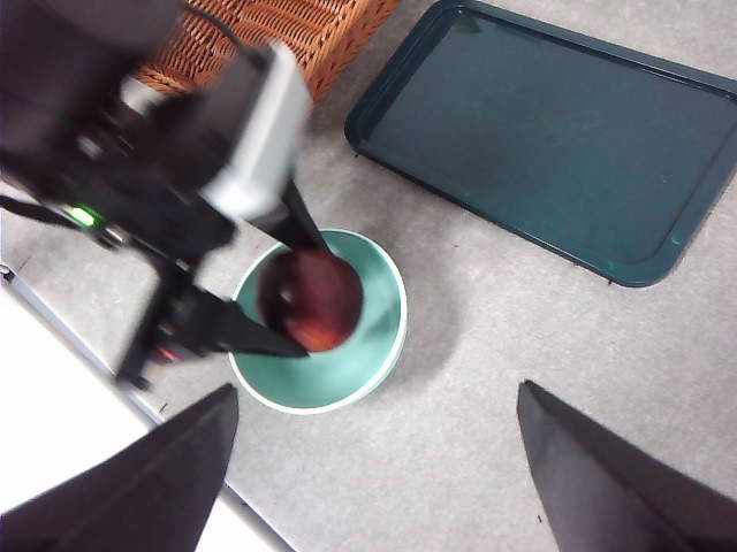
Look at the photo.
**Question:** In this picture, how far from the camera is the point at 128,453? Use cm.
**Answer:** 8.9

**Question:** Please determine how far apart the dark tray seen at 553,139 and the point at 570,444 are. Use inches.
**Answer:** 12.8

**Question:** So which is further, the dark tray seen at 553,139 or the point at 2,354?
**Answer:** point at 2,354

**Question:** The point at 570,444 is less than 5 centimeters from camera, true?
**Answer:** Nope

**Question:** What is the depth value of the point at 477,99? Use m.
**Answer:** 0.408

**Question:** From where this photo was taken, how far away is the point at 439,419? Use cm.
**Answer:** 33.4

